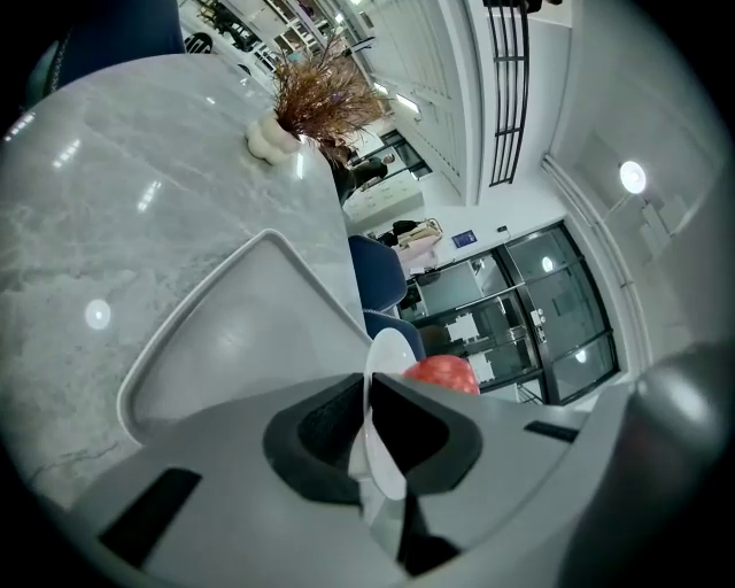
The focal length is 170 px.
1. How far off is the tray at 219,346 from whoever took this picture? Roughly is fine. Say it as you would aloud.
Thirteen centimetres
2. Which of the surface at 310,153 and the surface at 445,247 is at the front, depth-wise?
The surface at 310,153
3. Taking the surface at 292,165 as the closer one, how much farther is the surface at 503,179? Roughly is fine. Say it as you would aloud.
Two hundred forty-five centimetres
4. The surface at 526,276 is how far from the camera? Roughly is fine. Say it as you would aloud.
Two hundred seventy-six centimetres
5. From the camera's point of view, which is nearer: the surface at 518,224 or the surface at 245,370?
The surface at 245,370
